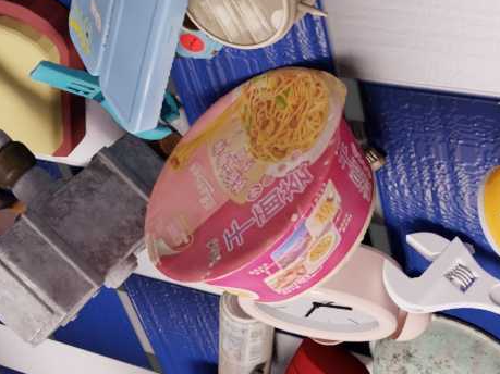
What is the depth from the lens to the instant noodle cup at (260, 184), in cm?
72.0
